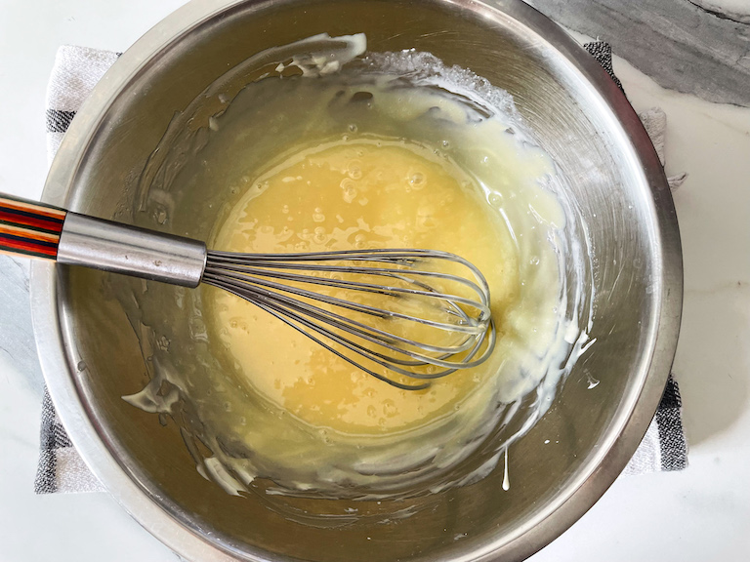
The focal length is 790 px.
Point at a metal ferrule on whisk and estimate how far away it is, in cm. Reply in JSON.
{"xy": [130, 250], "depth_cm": 28.8}
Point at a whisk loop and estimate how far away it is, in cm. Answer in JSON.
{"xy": [371, 307], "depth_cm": 34.8}
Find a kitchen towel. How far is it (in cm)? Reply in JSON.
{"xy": [59, 441], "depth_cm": 35.5}
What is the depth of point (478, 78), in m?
0.349
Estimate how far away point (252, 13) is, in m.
0.317
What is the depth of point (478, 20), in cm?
31.7
